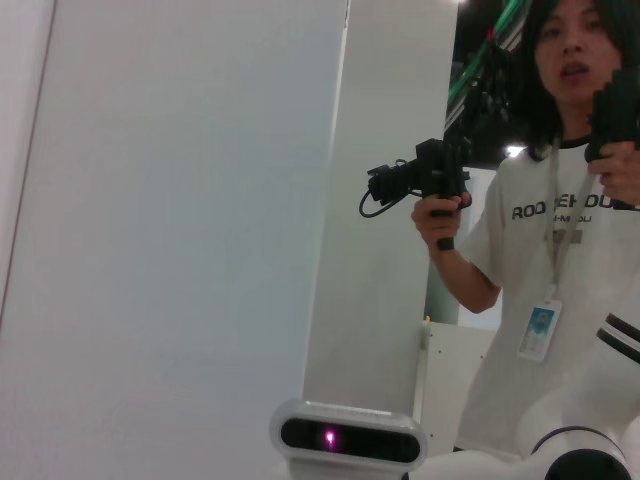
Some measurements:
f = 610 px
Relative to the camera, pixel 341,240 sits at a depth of 1817 mm.
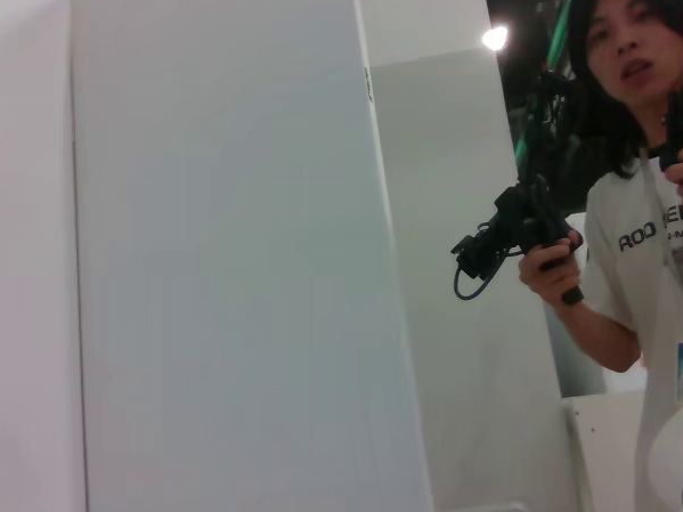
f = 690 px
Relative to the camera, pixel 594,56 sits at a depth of 1130 mm.
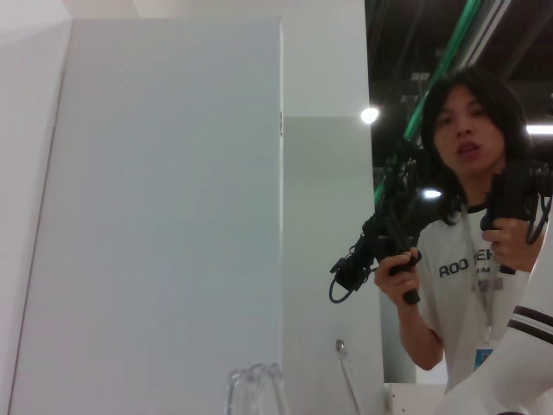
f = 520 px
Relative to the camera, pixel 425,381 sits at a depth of 1813 mm.
